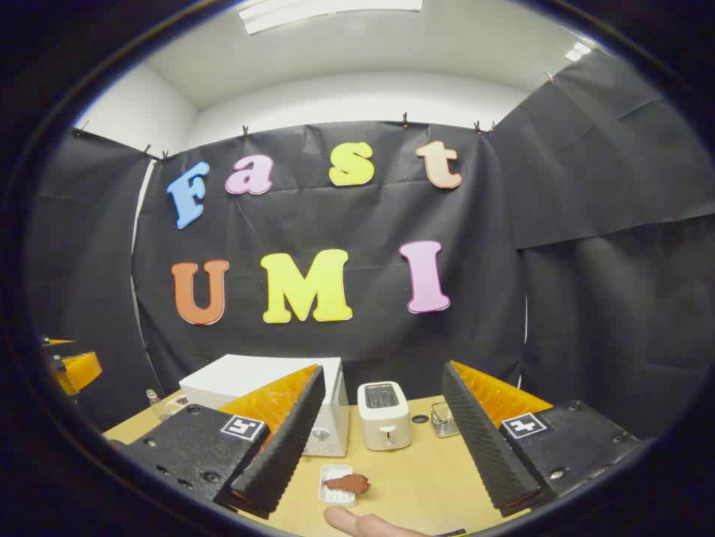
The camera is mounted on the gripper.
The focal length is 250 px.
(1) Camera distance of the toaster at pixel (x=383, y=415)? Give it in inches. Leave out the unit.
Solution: 18.3
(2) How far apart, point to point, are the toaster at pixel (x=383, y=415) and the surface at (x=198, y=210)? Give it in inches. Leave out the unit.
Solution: 44.8
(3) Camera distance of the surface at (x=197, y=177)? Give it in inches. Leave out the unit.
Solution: 35.0
